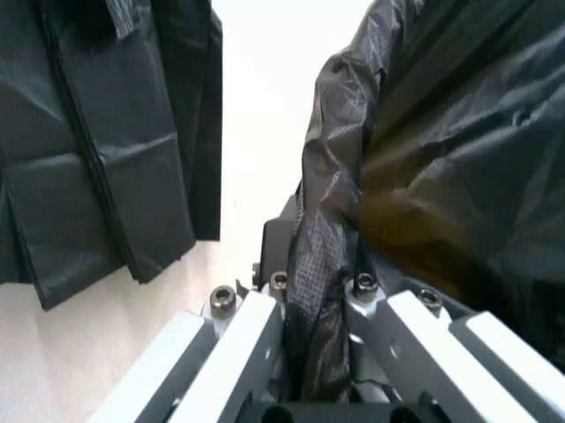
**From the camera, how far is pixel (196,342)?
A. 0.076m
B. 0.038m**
A.

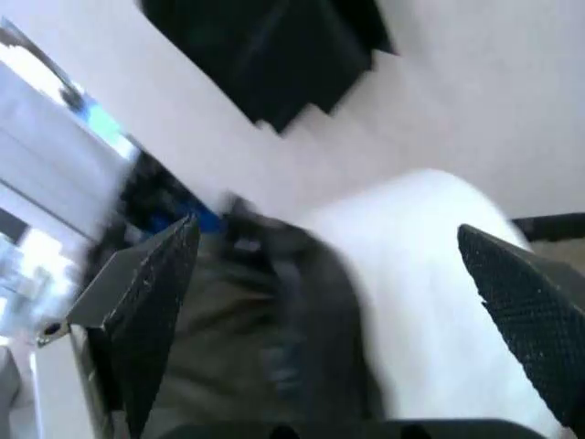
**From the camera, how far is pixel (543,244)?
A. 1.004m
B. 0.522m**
B.

